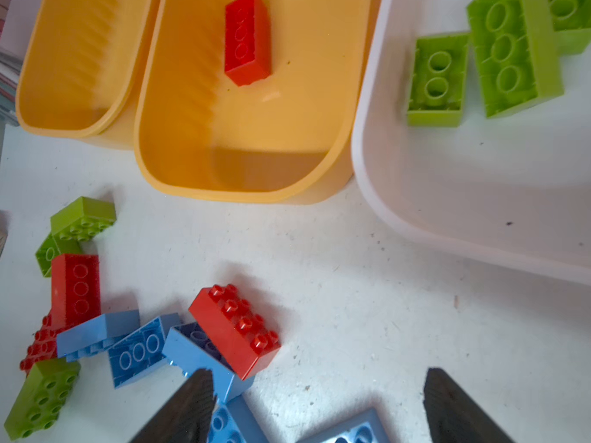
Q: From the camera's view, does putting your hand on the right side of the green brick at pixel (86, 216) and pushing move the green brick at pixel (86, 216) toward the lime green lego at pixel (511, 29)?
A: no
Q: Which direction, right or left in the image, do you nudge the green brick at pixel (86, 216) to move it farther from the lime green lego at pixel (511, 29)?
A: left
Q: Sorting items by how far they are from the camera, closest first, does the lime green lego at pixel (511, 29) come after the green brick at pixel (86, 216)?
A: no
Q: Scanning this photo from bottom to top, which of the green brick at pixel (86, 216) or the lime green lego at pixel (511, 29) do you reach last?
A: the lime green lego
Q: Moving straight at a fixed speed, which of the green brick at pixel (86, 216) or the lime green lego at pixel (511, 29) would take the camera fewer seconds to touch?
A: the lime green lego
